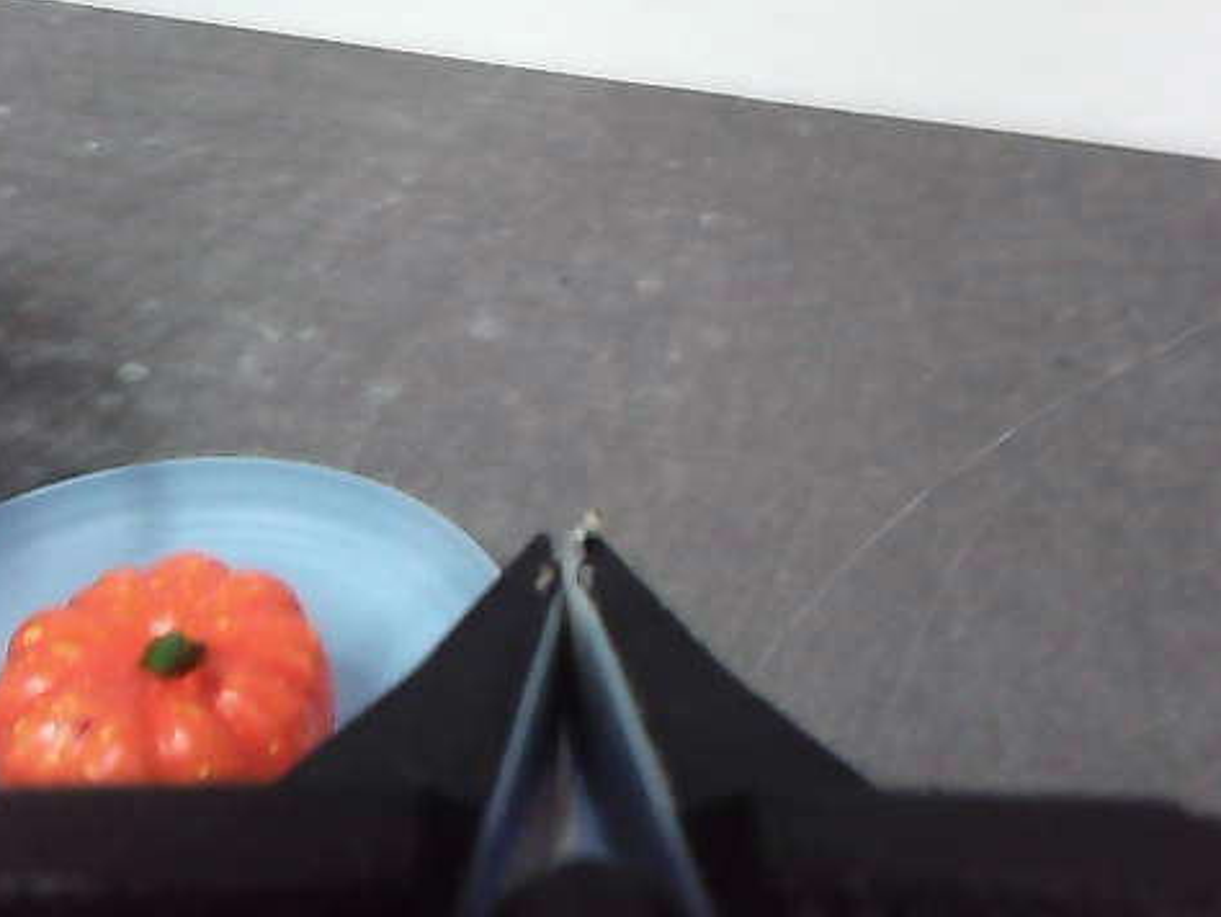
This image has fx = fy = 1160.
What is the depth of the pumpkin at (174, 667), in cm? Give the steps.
Actual size ≈ 7.3 cm
Edges: (2, 671), (329, 665)
Apparent size = √((329 - 2)² + (671 - 665)²) = 327 px
Distance from the camera = focal length · actual size / apparent size = 1160 · 7.3 / 327 = 25.9 cm
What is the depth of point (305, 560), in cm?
37.4
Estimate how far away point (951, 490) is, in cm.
42.7
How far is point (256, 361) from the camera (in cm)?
47.9
